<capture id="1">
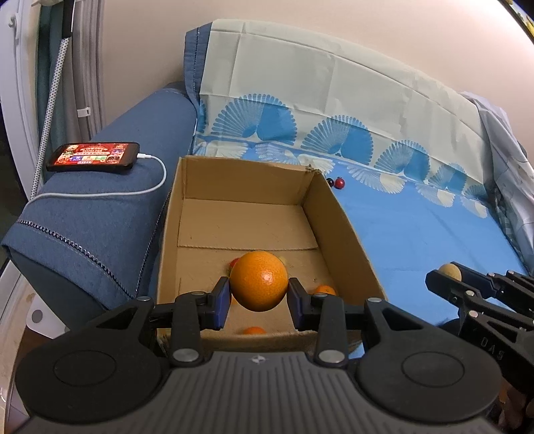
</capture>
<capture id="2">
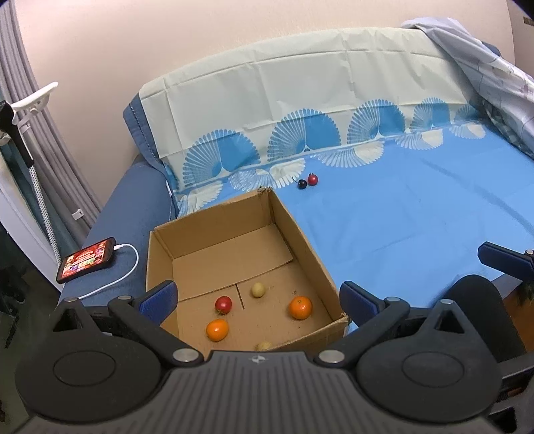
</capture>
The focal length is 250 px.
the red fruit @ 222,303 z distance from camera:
433 mm
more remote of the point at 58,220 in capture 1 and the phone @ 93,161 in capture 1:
The phone @ 93,161 in capture 1
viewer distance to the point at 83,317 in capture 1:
262 mm
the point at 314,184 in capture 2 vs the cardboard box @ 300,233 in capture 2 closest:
The cardboard box @ 300,233 in capture 2
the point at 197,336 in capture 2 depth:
411 mm
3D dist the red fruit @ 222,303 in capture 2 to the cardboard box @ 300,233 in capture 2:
189 mm
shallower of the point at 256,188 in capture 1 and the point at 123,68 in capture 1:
The point at 256,188 in capture 1
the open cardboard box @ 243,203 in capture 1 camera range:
534 mm
